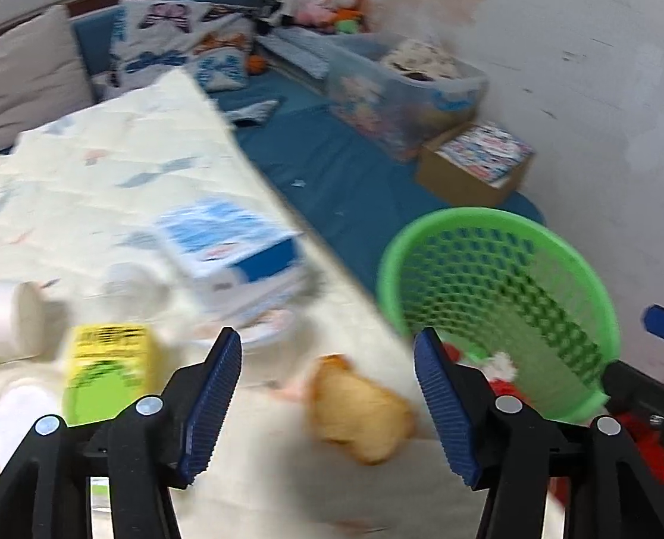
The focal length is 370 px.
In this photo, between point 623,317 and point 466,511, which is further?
point 623,317

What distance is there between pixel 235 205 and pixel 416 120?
73.2 centimetres

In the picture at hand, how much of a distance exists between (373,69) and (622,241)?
2.507 ft

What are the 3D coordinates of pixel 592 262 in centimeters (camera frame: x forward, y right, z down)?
(79.2, 69.1, -0.6)

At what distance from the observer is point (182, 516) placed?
0.155 metres

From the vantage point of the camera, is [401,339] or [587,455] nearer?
[587,455]

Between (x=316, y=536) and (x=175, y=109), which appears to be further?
(x=175, y=109)

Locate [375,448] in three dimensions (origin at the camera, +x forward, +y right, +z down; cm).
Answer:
(18.0, 2.4, 9.6)

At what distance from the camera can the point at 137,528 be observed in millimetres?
43

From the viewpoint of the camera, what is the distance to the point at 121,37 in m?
1.026

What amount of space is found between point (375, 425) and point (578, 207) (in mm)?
886

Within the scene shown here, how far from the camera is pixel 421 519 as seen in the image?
167mm

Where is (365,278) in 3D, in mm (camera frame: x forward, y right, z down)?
(671, 60, 16)

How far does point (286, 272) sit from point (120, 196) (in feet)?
0.727

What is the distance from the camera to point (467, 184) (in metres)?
0.770

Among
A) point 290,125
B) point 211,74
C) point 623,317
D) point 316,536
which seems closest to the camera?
point 316,536

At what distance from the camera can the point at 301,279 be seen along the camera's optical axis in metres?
0.221

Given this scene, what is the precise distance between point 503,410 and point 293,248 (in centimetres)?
15.4

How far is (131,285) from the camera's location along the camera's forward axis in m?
0.232

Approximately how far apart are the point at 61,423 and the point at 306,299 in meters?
0.201

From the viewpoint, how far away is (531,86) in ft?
2.469

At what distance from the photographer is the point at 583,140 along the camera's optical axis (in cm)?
69.6

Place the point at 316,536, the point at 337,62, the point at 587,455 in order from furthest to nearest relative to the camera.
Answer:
the point at 337,62, the point at 316,536, the point at 587,455
